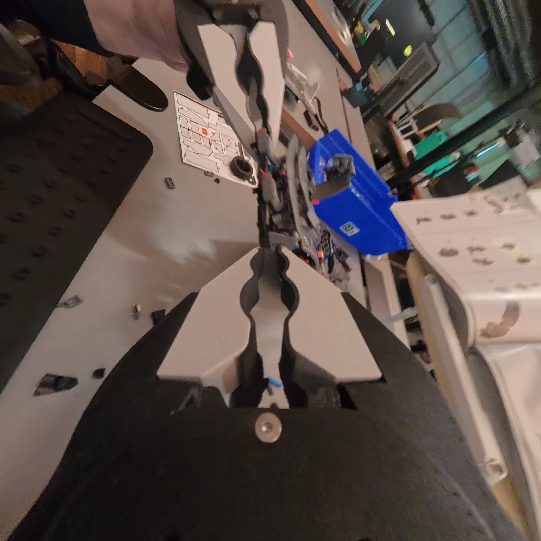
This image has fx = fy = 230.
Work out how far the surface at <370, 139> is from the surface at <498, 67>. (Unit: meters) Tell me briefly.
Around 3.79 m, point to point.
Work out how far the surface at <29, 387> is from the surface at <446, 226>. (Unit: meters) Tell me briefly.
Around 0.51 m, point to point.
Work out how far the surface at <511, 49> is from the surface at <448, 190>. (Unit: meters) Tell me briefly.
Around 4.78 m, point to point.
